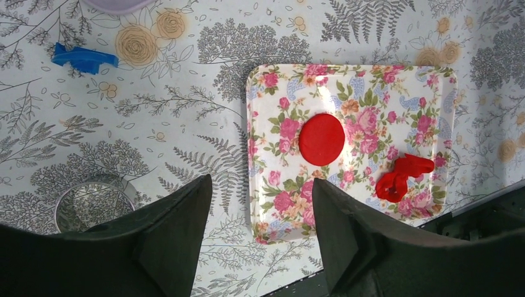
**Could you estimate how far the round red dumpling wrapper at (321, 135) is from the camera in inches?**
12.9 inches

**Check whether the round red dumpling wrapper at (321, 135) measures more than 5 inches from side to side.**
No

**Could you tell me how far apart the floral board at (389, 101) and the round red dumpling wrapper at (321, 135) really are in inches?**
4.3 inches

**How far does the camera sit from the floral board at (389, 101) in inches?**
13.8 inches

